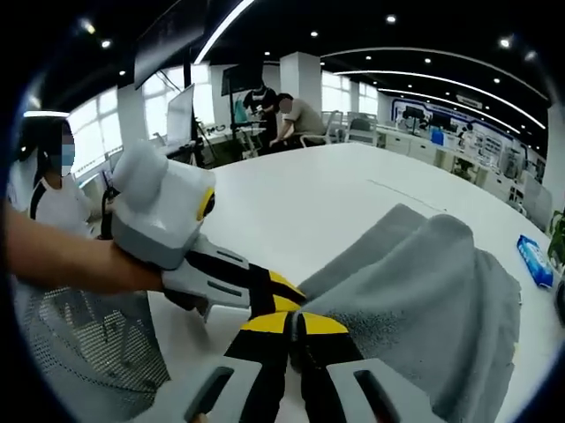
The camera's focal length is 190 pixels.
The towel at (424, 291) lies at roughly 0.162 meters from the camera.
Weighing the table at (300, 189) against point (323, 254) for camera distance, the nearer is point (323, 254).
The camera sees point (144, 229) at a depth of 0.082 meters.
